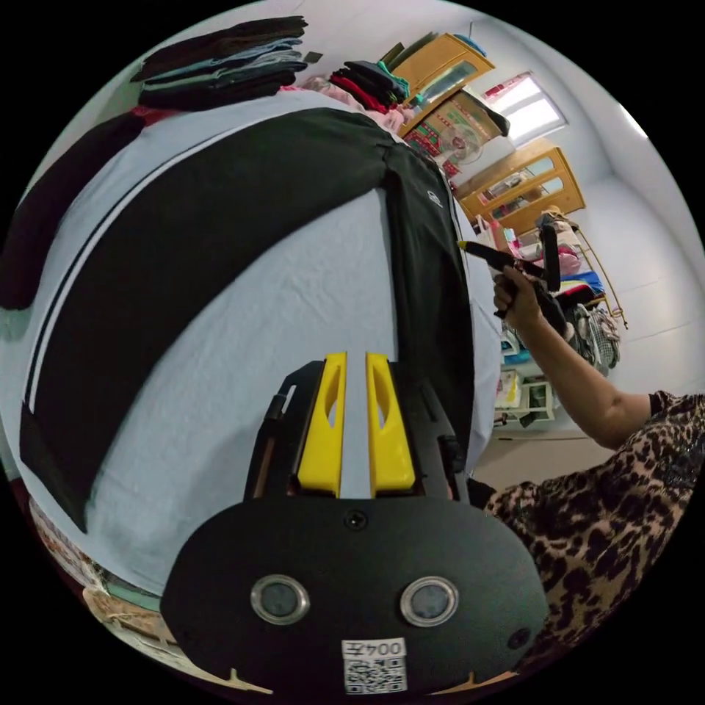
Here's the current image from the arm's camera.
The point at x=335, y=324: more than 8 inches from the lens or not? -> yep
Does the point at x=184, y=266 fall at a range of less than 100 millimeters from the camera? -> nope
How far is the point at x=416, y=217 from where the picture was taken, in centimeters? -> Along the camera's viewing axis, the point at x=416, y=217 is 39.7 centimeters out.
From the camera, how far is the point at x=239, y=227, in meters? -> Seen from the camera, the point at x=239, y=227 lies at a depth of 0.209 meters.
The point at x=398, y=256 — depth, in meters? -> The point at x=398, y=256 appears at a camera distance of 0.342 meters.
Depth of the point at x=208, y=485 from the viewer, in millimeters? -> The depth of the point at x=208, y=485 is 160 millimeters.
